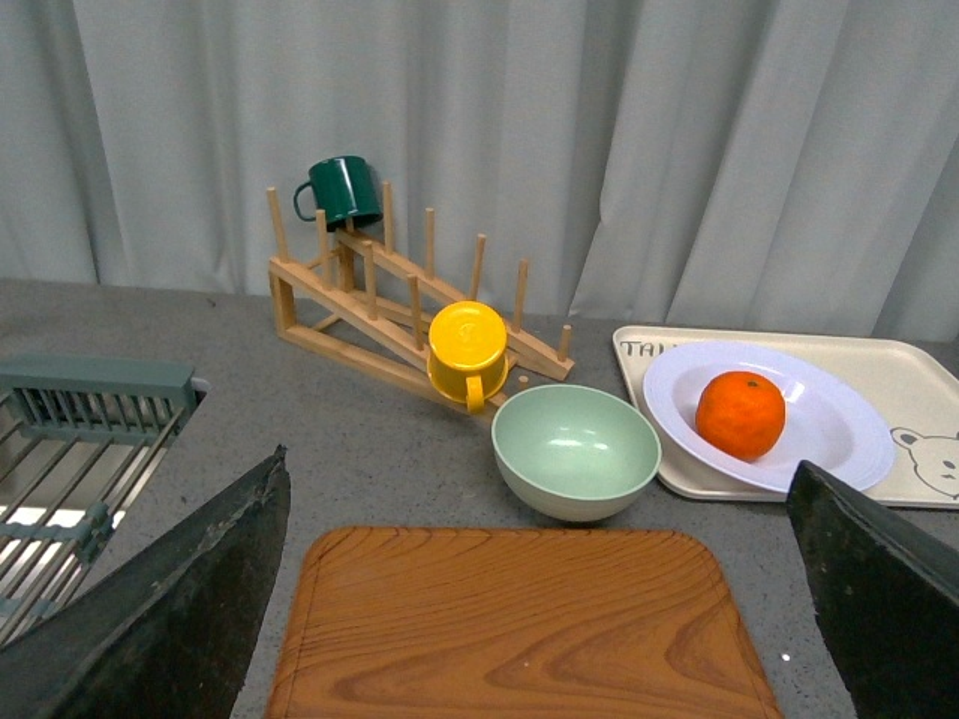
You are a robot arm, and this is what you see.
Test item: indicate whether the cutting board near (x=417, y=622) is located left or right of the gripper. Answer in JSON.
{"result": "left"}

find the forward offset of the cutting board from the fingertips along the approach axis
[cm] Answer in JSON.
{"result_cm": 17.5}

